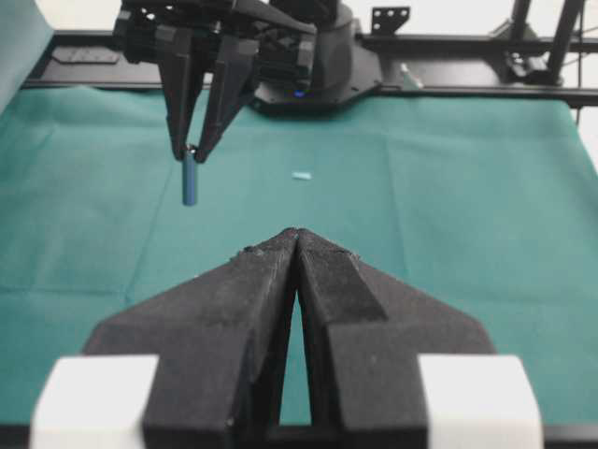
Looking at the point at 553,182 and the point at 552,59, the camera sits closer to the point at 553,182.
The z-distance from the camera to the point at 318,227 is 57.0 centimeters.
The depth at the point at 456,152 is 68.2 centimeters.
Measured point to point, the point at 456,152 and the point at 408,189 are 10.0 centimeters apart.
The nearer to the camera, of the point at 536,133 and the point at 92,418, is the point at 92,418.
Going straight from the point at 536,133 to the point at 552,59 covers 18.6 centimeters.
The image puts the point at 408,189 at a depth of 62.3 centimeters.
